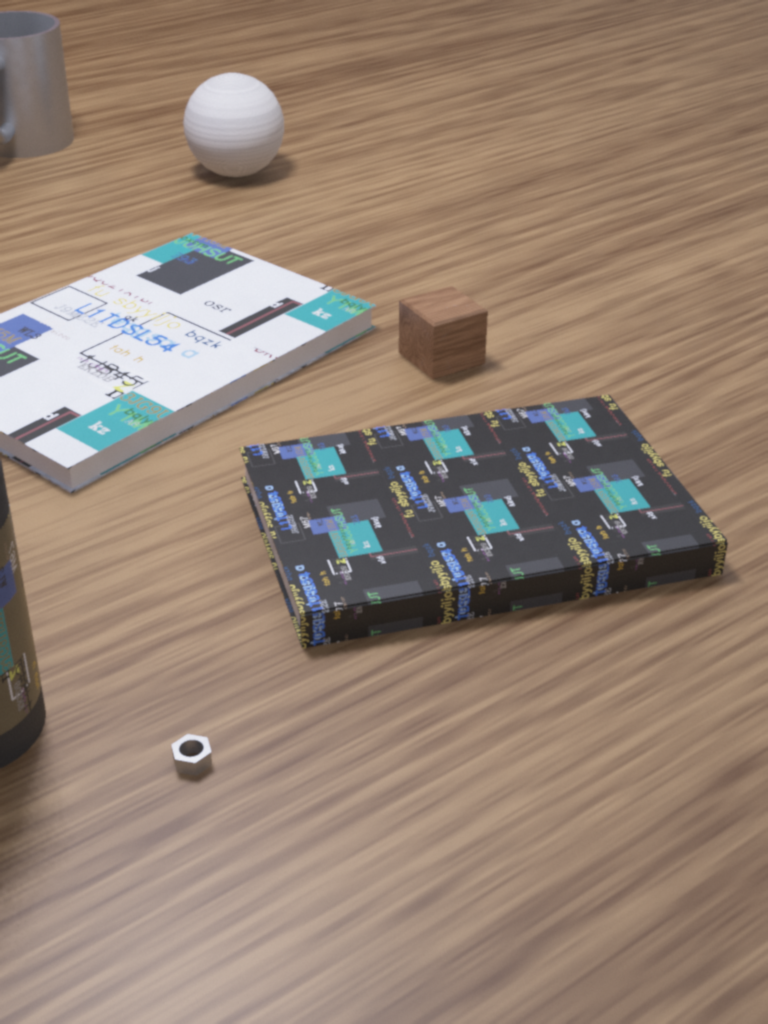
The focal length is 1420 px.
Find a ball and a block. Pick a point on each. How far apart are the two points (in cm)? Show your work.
Ball: at (233, 125), depth ≈ 91.3 cm
Block: at (442, 332), depth ≈ 72.0 cm
Difference across the image ≈ 20.3 cm
Depth difference = 91.3 − 72.0 = 19.3 cm
Total distance = √(difference across the image² + depth difference²) = √(20.3² + 19.3²) = 28.0 cm
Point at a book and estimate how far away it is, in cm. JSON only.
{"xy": [471, 518], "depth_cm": 60.3}
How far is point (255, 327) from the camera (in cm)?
75.1
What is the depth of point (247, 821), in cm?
48.5
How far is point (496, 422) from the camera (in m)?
0.67
